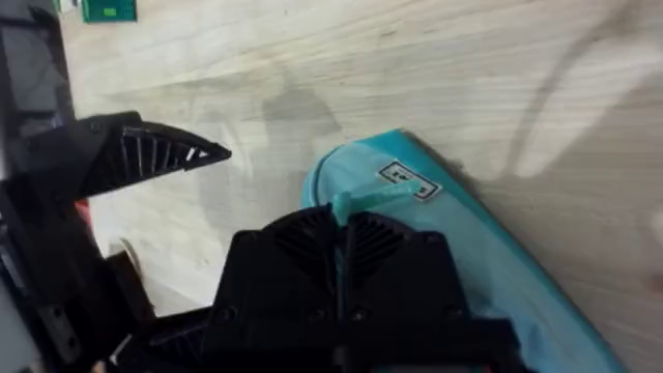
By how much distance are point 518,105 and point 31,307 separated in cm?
28.9

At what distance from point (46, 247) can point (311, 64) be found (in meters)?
0.214

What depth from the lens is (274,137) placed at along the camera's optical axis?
1.142 ft

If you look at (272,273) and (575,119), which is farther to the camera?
(575,119)

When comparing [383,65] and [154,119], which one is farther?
[154,119]

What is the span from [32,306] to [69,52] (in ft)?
1.875

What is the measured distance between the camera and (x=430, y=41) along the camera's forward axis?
9.53 inches

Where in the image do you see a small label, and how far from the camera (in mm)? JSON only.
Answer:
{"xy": [406, 175], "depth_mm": 224}

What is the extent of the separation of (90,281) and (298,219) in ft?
0.488

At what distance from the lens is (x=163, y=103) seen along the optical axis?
461 millimetres

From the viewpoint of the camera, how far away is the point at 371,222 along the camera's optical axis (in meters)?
0.166

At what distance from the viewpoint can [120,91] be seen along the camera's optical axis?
1.740 feet

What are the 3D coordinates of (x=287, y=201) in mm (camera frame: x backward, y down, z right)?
(-351, 19, -45)

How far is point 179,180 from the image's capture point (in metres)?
0.468

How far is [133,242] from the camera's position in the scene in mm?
584

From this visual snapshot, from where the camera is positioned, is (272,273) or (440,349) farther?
(272,273)

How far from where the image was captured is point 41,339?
205 millimetres

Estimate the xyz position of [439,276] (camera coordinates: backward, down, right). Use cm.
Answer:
(-12.6, 3.2, 3.5)
